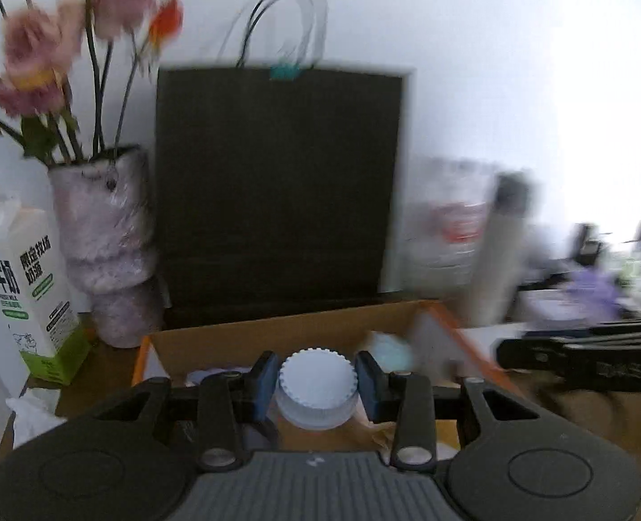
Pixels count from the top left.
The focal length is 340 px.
measured depth of the surface at <79, 156>: 26cm
the surface at <155, 355> observed depth: 31cm
spatial distance the surface at <497, 278> to the surface at <314, 72>: 33cm
camera depth of the surface at <427, 321>: 38cm
the surface at <139, 463> camera range: 5cm
the surface at <342, 6> depth: 33cm
farther from camera (the surface at <314, 72> vs the surface at <497, 278>): The surface at <497, 278>
